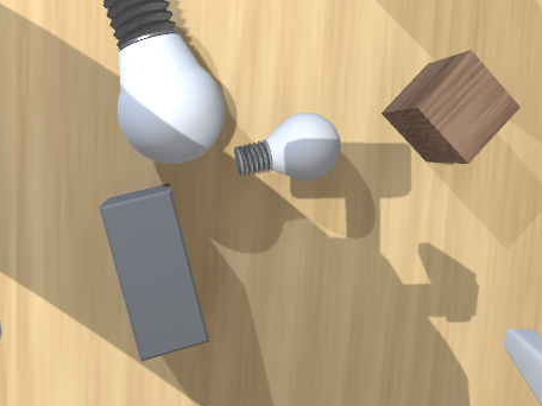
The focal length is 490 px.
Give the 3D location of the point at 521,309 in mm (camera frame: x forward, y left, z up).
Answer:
(275, -134, -57)

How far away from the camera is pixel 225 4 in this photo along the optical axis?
0.729 ft

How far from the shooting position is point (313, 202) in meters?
0.24

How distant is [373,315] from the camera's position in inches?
10.06

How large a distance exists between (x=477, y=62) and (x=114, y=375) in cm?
21.6

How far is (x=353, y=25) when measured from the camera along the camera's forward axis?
237 mm

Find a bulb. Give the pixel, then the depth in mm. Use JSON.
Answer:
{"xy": [294, 148], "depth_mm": 208}

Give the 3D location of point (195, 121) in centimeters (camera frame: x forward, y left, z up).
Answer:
(18.4, 2.9, 3.1)

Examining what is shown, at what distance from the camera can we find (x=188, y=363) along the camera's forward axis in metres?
0.24

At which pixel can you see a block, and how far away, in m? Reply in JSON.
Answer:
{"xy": [153, 271], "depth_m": 0.190}

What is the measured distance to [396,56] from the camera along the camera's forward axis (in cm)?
24.3

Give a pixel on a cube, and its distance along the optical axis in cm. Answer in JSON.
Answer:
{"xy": [451, 109], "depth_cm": 21.5}

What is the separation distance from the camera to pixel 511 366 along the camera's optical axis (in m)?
0.28

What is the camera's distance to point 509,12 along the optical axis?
254 millimetres
